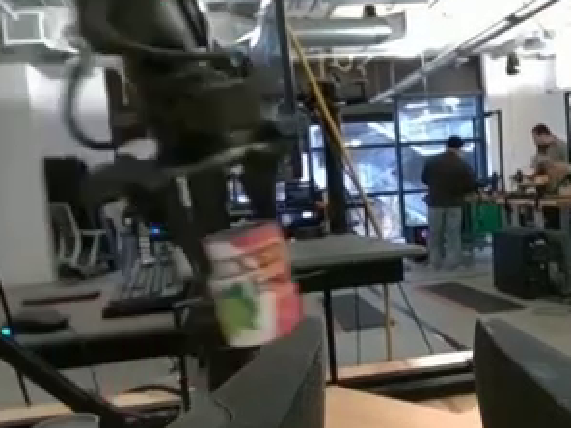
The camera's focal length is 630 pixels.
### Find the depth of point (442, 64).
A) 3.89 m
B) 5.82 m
B

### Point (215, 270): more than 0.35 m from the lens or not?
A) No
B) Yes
B

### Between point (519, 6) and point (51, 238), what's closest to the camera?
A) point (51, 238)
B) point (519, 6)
B

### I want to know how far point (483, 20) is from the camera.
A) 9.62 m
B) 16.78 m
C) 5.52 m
C

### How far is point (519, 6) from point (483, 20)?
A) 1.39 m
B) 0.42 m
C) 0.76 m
B

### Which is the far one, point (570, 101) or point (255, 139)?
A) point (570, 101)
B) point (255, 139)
A

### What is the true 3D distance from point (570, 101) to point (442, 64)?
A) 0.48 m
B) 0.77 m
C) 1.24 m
C

